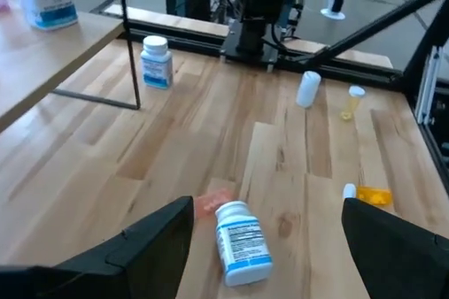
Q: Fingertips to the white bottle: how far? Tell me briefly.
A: Looks like 202 mm.
